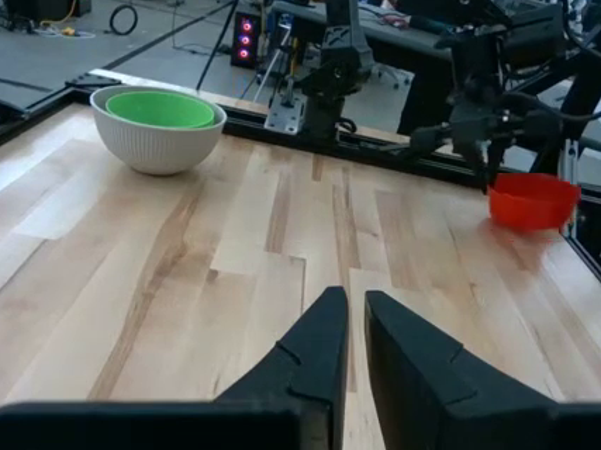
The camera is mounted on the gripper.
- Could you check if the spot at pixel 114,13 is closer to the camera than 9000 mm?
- Yes.
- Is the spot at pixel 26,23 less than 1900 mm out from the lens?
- No.
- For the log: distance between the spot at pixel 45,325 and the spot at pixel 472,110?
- 510 mm.
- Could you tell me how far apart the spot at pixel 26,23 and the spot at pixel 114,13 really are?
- 799 mm.
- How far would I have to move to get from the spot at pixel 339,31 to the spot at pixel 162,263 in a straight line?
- 409 mm.
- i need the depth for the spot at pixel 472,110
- 565 mm.
